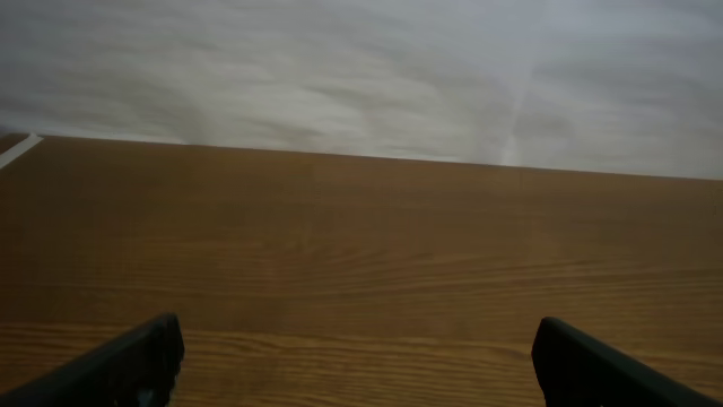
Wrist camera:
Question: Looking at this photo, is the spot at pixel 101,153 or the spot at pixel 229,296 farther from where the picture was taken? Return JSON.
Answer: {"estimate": "spot at pixel 101,153"}

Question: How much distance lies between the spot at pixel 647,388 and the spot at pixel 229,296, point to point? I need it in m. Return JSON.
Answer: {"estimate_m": 0.323}

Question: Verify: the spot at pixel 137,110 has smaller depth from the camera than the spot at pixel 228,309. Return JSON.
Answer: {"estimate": false}

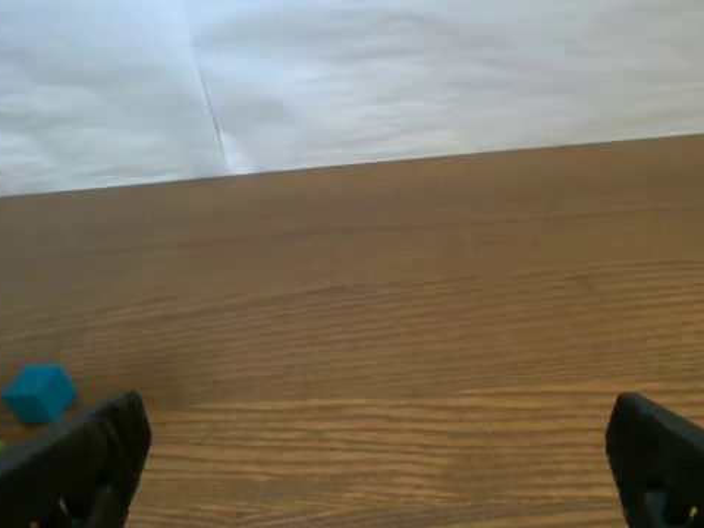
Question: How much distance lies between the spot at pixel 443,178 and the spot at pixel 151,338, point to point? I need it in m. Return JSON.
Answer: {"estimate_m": 0.353}

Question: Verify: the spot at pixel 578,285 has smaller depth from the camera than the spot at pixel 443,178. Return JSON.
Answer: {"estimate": true}

